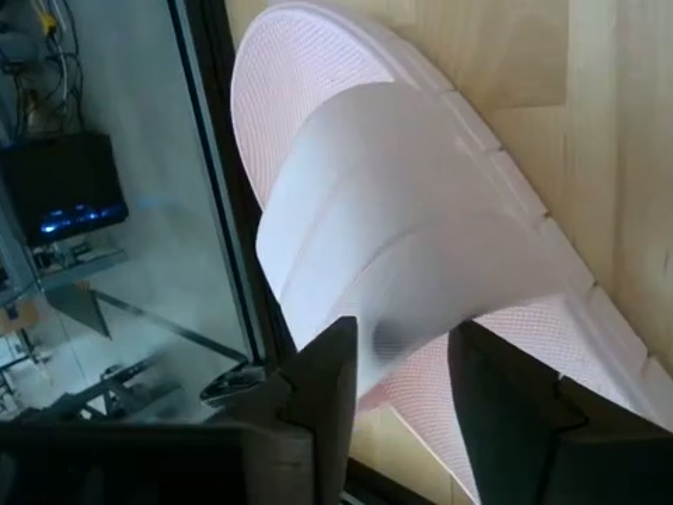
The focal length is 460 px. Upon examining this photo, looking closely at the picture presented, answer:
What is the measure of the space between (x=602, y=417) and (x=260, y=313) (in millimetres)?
208

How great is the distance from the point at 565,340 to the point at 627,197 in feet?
0.146

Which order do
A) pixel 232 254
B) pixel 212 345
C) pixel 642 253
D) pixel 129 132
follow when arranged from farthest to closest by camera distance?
pixel 212 345
pixel 129 132
pixel 232 254
pixel 642 253

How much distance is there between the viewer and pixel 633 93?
11.4 centimetres

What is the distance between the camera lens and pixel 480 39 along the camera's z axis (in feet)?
0.449

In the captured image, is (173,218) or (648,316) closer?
(648,316)

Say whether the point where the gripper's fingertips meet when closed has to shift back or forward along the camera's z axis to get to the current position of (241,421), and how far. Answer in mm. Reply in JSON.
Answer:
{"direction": "back", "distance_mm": 51}

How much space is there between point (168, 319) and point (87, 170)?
3.151 ft

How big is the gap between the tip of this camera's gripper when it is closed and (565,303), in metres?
0.046

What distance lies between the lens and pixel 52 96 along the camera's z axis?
2752mm

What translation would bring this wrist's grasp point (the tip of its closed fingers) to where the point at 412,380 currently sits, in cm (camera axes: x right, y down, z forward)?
(1.4, 3.2, 7.2)

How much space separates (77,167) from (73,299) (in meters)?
1.875

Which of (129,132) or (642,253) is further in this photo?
(129,132)

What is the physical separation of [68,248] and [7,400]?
1.856 meters

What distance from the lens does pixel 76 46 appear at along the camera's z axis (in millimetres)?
2364

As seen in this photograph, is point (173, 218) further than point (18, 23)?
No

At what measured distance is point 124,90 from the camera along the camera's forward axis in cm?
219.8

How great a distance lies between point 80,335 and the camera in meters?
4.136

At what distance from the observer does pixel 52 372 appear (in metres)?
4.072

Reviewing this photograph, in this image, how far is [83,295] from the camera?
12.421 feet

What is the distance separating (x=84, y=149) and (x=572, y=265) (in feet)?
9.208

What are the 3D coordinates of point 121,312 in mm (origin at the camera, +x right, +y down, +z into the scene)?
(-1562, 435, 3389)

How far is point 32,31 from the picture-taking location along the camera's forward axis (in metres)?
2.615

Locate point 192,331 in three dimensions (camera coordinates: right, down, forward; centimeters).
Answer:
(-82.5, 45.7, 266.5)

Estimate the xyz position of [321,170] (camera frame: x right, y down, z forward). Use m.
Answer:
(-0.004, -0.023, 0.130)

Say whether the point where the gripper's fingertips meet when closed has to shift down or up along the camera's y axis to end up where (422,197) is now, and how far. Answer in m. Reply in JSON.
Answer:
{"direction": "up", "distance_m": 0.034}

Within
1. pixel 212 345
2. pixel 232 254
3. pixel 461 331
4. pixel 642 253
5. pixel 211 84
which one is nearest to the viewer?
pixel 461 331
